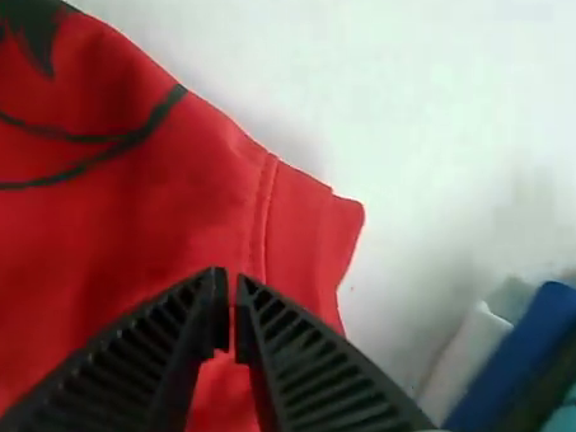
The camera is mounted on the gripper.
1. How far off is the spot at pixel (333, 428) from whoever took this picture (cm)?
~8.6 cm
2. Need depth of the spot at pixel (240, 254) from the camera. Give it in cm.
~18.1 cm
3. Which is nearer to the camera, would you say: the spot at pixel (150, 75) or the spot at pixel (552, 287)?
the spot at pixel (150, 75)
4. Find the distance between the spot at pixel (89, 211) and the camera. Give it in cm.
~17.7 cm
5. Is the separation between the spot at pixel (125, 9) and the camera under 9 cm? Return a boolean.
false
6. Would the spot at pixel (403, 179) be more than 37 cm from the camera in this shot? Return a boolean.
false
7. What is the true 3D distance from the spot at pixel (125, 9) to the spot at pixel (403, 179) (cm)?
~11.0 cm
